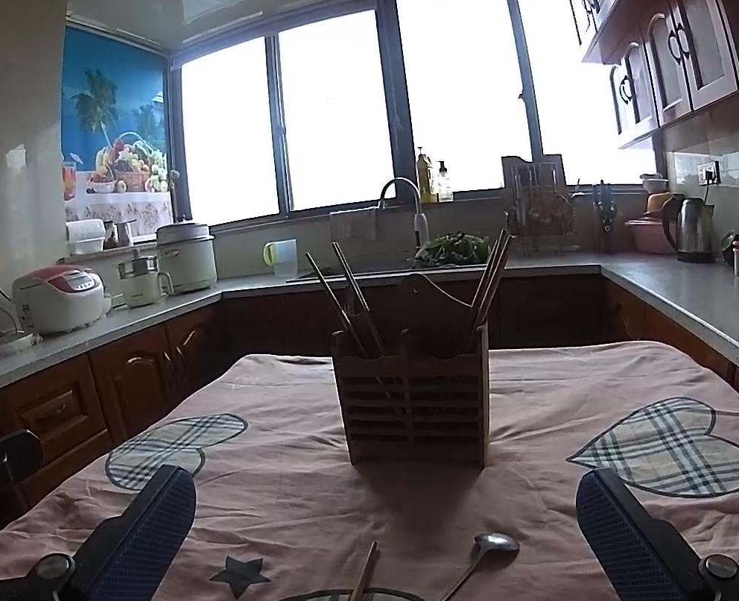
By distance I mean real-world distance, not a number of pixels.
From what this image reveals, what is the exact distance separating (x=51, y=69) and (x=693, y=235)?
2557 mm

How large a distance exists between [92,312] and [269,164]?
4.602ft

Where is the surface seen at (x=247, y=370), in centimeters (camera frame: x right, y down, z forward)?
(-22.1, 12.4, 80.5)

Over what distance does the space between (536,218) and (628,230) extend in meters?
0.404

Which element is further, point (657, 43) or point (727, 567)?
point (657, 43)

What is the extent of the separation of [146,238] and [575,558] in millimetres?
2453

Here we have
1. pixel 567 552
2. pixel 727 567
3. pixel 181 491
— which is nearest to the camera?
pixel 727 567

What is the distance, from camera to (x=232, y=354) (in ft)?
5.866

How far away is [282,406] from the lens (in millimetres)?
628

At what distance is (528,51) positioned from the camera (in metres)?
1.967

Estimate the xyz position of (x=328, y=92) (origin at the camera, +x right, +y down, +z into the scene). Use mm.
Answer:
(-225, -1118, 2277)

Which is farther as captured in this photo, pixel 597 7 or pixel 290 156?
pixel 290 156

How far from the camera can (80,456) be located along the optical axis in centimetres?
102.3

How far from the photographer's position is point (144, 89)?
7.220 feet

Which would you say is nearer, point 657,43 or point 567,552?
point 567,552

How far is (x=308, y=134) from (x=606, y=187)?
1.522 meters

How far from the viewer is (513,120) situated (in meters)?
2.051

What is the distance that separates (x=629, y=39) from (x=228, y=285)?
1.924m

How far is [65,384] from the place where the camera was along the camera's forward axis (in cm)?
101.1

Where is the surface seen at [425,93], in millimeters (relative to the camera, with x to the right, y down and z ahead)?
(276, -1050, 2148)

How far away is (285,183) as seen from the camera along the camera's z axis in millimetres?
2398

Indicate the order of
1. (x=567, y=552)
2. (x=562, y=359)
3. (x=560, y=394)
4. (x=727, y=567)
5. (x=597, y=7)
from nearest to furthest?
(x=727, y=567)
(x=567, y=552)
(x=560, y=394)
(x=562, y=359)
(x=597, y=7)

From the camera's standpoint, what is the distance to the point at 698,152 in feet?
4.746
